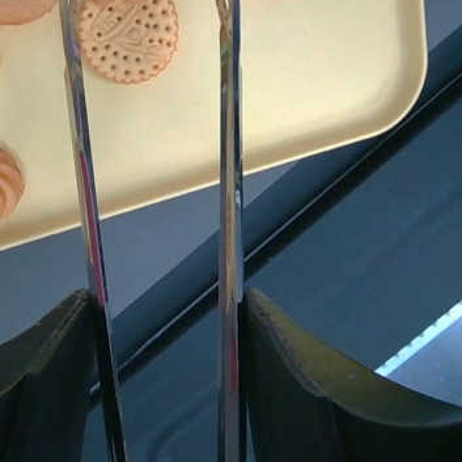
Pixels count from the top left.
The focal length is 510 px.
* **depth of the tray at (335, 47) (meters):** 0.27
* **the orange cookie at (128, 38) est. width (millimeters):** 46
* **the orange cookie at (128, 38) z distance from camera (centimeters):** 24
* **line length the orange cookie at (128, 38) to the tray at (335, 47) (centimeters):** 11
